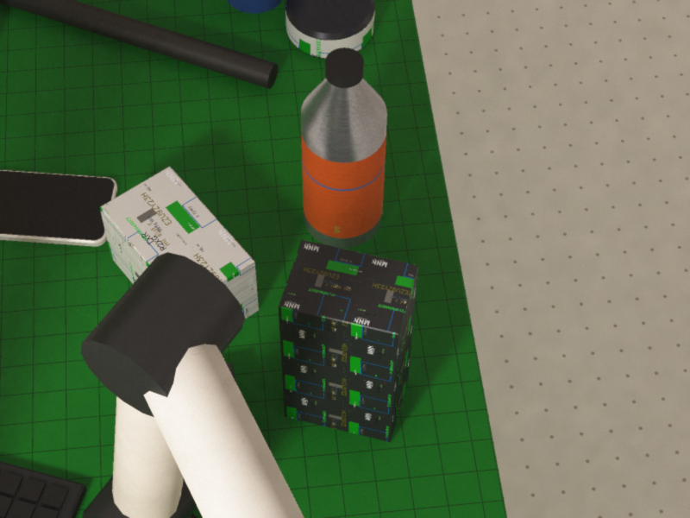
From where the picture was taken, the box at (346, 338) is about 3 ft away.
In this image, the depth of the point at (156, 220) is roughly 4 ft.
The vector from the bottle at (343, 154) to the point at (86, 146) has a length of 1 ft.
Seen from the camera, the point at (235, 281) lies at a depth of 4 ft.
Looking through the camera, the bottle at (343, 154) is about 4 ft away.
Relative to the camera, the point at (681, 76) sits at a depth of 7 ft.
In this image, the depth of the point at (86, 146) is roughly 4 ft.
